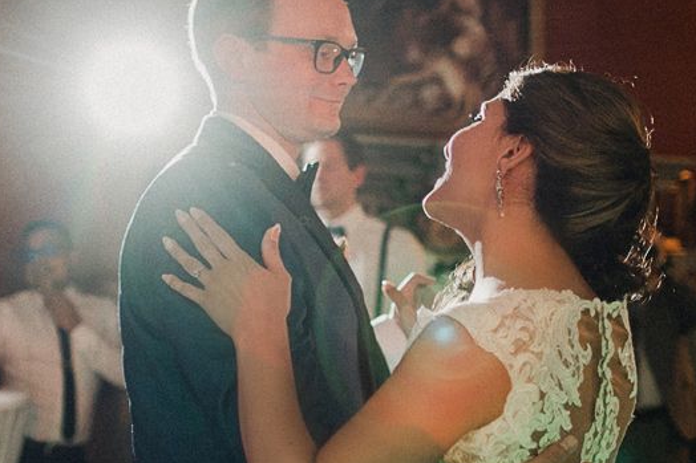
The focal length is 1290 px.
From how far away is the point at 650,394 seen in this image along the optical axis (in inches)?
176

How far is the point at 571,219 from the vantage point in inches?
64.2

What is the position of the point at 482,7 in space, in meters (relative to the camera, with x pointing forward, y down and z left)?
(5.74, -1.01, -0.60)

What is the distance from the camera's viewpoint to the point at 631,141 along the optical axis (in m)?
1.62

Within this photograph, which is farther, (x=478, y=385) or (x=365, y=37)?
(x=365, y=37)

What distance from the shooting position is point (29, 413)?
12.8 feet

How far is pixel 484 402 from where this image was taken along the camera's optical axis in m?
1.49

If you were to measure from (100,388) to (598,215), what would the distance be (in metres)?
3.52

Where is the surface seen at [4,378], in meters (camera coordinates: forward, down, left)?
(4.70, 0.52, 1.20)

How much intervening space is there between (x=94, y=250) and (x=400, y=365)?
12.5 ft

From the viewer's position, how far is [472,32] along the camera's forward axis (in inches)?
225

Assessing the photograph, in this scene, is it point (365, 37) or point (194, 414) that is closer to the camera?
point (194, 414)

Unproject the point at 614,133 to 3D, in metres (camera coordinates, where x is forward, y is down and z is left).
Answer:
(1.61, -0.12, -0.34)

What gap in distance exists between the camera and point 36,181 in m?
5.37

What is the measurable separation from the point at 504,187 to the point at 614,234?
0.51ft

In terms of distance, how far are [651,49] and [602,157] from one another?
5.68 m

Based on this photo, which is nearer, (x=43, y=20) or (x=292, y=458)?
(x=292, y=458)

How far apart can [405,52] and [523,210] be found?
13.1 ft

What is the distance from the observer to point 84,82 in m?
5.29

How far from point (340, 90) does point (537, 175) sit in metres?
0.32

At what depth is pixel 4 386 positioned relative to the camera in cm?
470
